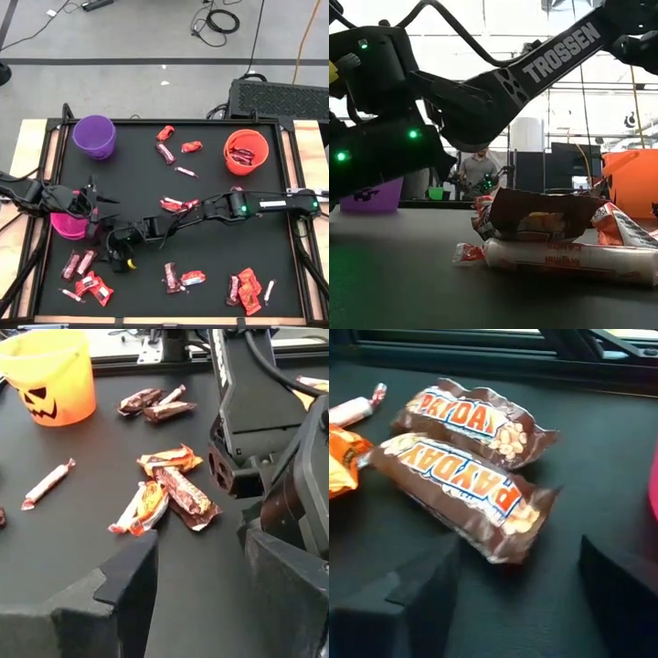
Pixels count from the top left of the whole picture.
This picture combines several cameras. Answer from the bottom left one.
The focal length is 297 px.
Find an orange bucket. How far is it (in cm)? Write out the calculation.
Location: (47, 375)
Endpoints: (11, 385), (92, 371)
Size in pixels = √((92 − 11)² + (385 − 371)²) = 82 px
Actual size ≈ 12.5 cm
Distance = focal length × actual size / size in pixels = 297 × 12.5 / 82 = 45.3 cm
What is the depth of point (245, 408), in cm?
21.2
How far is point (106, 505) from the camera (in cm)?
34.7
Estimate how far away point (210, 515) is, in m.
0.313
